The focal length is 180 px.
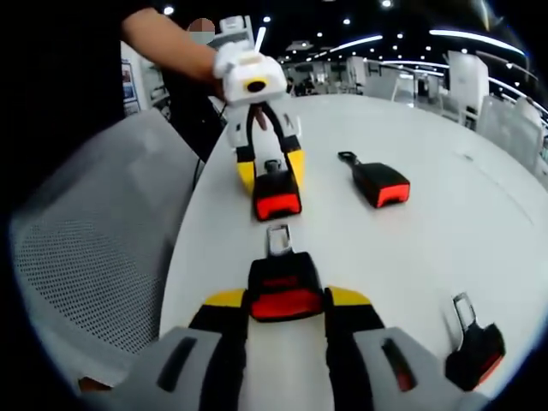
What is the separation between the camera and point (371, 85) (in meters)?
1.254

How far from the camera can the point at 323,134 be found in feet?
1.338

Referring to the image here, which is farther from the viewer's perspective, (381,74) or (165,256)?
(381,74)

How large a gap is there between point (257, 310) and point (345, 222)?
0.399ft

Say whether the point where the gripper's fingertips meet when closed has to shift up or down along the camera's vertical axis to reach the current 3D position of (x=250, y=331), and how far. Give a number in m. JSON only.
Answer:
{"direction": "down", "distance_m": 0.026}

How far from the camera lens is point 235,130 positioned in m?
0.216

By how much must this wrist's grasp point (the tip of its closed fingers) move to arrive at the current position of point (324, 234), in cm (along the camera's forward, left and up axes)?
(4.4, -3.8, 3.8)

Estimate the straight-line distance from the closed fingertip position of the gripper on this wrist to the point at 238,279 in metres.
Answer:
0.045

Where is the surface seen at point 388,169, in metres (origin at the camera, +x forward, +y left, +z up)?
(0.186, -0.129, 0.048)

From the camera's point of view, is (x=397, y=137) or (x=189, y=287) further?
(x=397, y=137)

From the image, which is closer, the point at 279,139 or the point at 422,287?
the point at 422,287

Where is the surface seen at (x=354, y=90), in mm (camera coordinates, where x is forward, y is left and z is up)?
(4199, -2215, 3555)

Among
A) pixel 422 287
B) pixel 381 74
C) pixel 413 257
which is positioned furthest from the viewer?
pixel 381 74

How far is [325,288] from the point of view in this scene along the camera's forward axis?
0.110 metres

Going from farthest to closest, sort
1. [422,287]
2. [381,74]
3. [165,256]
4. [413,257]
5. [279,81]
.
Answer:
1. [381,74]
2. [165,256]
3. [279,81]
4. [413,257]
5. [422,287]

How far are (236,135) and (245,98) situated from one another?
50mm

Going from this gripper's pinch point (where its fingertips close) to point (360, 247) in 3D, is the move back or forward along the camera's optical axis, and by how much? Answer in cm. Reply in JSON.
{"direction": "forward", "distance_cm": 2.3}

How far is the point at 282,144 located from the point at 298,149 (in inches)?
0.87

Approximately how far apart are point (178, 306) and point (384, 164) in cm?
27.8

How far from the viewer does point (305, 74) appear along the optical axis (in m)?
4.873

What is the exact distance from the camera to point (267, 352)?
94 mm

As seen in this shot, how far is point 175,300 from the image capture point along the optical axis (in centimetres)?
13.3

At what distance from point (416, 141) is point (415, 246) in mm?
346

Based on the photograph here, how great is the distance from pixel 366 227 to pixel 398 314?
9.2 centimetres

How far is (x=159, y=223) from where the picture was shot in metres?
0.215

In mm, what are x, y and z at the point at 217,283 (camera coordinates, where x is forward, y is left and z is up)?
(144, 55, -66)

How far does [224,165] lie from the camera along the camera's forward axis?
0.349 meters
